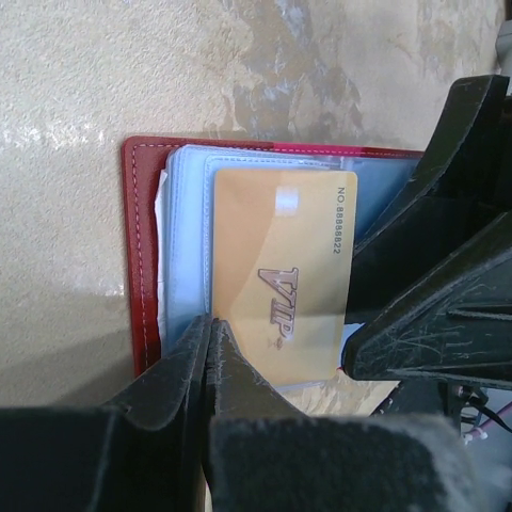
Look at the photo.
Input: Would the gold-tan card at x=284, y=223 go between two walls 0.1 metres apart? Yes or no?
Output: yes
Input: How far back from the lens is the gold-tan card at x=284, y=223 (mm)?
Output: From where the picture was taken, the gold-tan card at x=284, y=223 is about 148 millimetres away.
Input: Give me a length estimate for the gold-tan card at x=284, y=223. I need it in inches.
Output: Measured end to end, the gold-tan card at x=284, y=223 is approximately 3.3 inches.
